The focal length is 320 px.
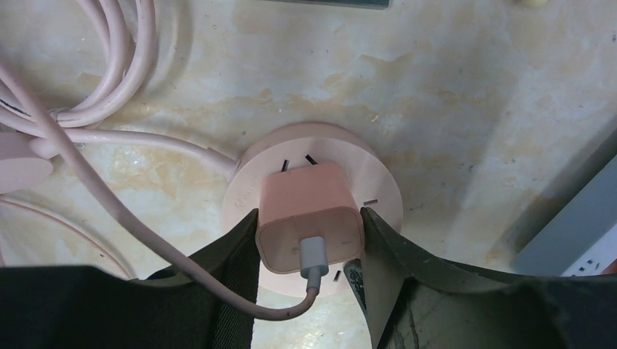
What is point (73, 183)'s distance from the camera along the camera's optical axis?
18.4 centimetres

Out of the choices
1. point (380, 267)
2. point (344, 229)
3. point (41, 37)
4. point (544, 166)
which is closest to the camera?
point (380, 267)

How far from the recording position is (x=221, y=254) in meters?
0.088

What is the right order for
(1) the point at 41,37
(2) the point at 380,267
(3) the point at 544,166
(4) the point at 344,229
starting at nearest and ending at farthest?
(2) the point at 380,267 < (4) the point at 344,229 < (1) the point at 41,37 < (3) the point at 544,166

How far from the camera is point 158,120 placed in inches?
6.89

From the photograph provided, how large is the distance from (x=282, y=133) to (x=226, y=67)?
0.046 m

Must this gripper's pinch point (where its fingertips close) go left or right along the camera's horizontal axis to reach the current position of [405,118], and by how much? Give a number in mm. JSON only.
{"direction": "right", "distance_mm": 54}

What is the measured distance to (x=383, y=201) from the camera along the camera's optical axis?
17.1 cm

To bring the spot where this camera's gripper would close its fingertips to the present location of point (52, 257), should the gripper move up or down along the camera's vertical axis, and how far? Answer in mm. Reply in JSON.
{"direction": "down", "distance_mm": 34}

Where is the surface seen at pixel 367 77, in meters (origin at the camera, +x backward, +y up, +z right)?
(-0.175, 0.054, 0.030)

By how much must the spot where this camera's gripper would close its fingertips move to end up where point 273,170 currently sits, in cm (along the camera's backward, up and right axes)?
(-1.1, 2.1, -2.0)

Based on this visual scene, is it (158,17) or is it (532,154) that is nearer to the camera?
(158,17)

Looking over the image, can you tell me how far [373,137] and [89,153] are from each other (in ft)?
0.541

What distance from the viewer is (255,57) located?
0.167 metres

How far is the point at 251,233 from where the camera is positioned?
11.3cm

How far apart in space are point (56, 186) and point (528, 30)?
0.936ft

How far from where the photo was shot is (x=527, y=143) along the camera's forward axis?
196mm

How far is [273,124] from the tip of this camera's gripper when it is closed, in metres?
0.062

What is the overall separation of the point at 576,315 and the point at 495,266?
0.750ft

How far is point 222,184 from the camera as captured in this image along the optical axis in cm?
19.1

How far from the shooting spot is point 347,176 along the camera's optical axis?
16.3cm

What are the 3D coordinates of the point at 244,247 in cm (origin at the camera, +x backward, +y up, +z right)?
(-10.2, -2.4, -2.2)

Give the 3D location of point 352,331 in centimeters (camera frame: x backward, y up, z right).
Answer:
(-24.1, -12.1, 3.0)

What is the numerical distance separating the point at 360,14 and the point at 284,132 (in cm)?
7.4

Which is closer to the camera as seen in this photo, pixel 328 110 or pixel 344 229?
pixel 344 229

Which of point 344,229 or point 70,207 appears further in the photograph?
point 70,207

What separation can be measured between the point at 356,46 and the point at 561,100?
0.428 feet
